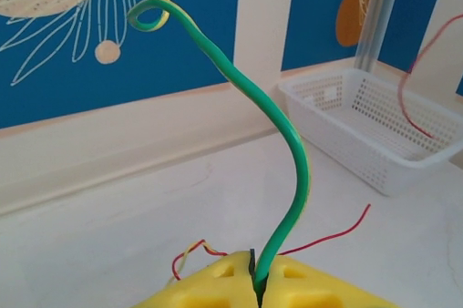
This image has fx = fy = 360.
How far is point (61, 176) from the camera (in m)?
0.571
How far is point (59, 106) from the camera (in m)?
0.516
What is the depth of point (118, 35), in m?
0.519
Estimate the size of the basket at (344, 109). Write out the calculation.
Physical size ≈ 33.8 cm
Edge pixels: (280, 87), (441, 163)
Size in pixels = √((441 − 280)² + (163 − 87)²) = 178 px
